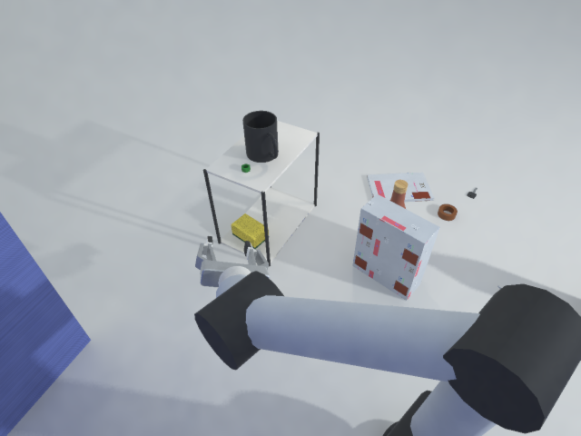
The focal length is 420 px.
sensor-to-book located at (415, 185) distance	127.8 centimetres.
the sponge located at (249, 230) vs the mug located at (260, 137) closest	The mug.
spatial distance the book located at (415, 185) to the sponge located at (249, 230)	53.6 centimetres.
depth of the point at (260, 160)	97.0 centimetres.
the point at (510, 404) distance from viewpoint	39.0 centimetres.
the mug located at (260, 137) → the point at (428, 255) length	45.6 centimetres.
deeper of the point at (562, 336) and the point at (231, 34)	The point at (231, 34).
